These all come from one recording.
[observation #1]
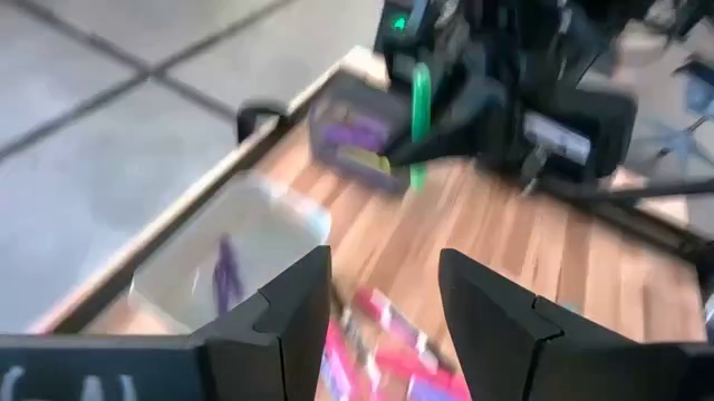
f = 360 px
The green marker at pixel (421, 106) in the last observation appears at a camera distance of 9.2 inches.
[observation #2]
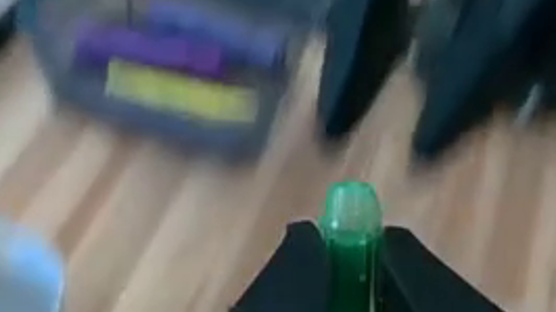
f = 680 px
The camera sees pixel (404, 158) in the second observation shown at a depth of 21.1 inches.
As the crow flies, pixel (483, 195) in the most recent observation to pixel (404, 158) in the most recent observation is 2.7 inches.
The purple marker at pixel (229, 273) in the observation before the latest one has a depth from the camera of 17.9 inches.
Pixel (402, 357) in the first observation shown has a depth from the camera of 17.1 inches.
